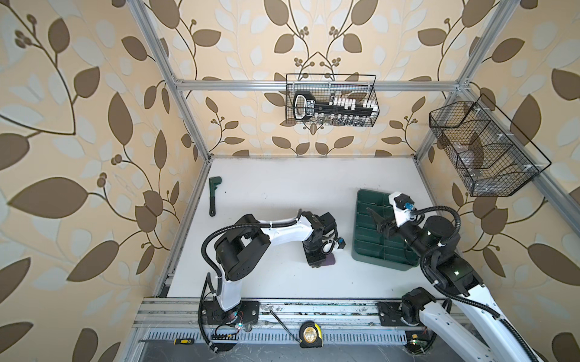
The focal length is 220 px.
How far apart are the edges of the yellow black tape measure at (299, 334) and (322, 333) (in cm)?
7.1
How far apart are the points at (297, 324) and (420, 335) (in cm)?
40.0
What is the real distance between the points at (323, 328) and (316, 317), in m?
0.037
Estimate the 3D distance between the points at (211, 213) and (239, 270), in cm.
59.1
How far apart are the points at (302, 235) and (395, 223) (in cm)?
25.3
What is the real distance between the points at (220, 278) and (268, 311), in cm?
31.9
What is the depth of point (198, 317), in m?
0.736
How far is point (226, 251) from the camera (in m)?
0.501
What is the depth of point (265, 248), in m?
0.480
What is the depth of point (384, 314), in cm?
74.0
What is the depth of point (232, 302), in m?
0.622
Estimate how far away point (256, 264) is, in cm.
50.6
